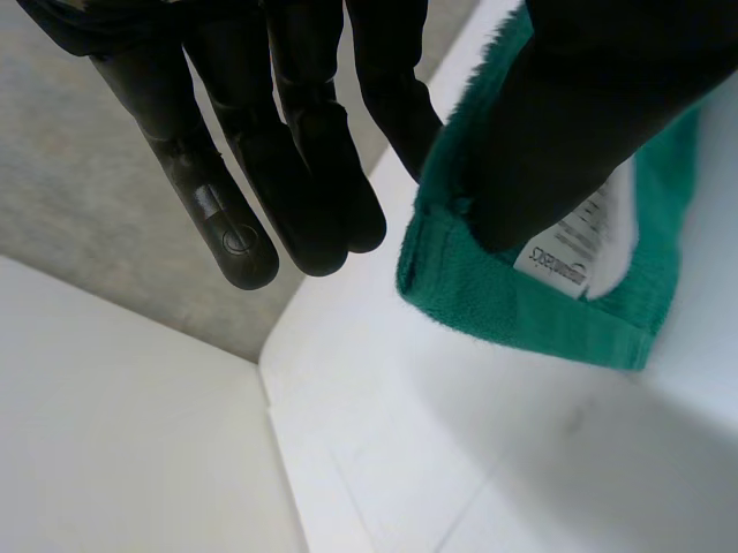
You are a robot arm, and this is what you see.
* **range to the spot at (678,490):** 8.6 inches.
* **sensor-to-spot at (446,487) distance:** 12.9 inches.
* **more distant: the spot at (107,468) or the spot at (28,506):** The spot at (107,468).
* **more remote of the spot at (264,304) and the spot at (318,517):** The spot at (264,304).
